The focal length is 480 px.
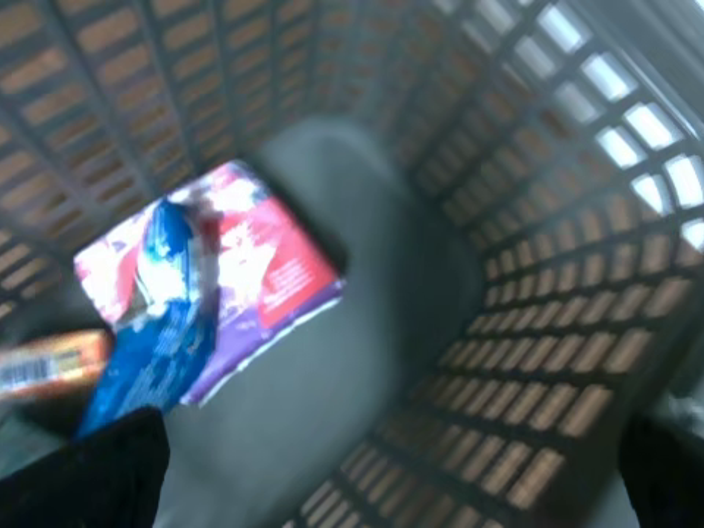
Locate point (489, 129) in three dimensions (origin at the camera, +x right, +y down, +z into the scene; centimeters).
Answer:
(9.1, -8.9, 30.9)

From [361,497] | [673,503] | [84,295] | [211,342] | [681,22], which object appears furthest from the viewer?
[84,295]

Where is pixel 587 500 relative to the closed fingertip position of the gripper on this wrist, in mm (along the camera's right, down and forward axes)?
(74, 48, 62)

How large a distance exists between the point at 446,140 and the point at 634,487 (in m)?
0.292

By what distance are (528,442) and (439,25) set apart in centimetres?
23.4

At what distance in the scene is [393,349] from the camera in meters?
0.392

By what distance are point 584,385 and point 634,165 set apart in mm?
125

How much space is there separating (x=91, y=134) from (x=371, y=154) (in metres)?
0.226

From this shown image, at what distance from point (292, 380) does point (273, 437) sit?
4.4 centimetres

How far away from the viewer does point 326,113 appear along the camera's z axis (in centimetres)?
41.4

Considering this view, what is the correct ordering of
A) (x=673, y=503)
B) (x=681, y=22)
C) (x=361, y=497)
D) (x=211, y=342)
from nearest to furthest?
(x=673, y=503), (x=681, y=22), (x=361, y=497), (x=211, y=342)

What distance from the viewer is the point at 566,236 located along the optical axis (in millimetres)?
315

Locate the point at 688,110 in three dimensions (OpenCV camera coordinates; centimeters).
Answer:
(15.9, -7.2, 21.1)

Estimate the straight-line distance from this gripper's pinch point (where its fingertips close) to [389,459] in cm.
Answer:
22.8

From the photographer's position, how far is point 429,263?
413mm

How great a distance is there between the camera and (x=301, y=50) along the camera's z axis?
1.065ft

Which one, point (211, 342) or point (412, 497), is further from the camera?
point (211, 342)

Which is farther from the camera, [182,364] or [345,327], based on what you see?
[345,327]

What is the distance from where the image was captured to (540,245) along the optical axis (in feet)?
1.121

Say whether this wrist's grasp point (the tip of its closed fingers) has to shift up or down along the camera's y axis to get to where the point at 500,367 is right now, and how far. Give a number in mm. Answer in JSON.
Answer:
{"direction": "down", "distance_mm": 31}

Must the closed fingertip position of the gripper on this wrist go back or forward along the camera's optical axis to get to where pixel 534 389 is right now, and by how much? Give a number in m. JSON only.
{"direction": "forward", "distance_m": 0.144}

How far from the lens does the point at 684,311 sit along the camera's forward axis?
0.192 metres

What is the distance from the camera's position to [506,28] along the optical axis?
0.250 meters

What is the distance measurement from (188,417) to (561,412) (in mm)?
264

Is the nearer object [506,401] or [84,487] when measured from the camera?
[84,487]

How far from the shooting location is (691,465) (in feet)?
0.225

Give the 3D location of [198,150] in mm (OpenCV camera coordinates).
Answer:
(-106, -80, 343)
